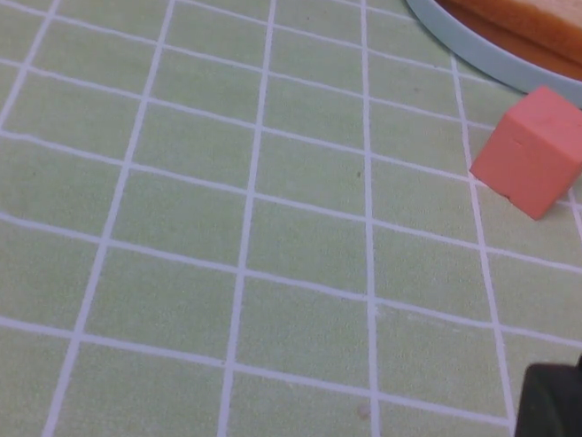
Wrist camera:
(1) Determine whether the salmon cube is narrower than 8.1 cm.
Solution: yep
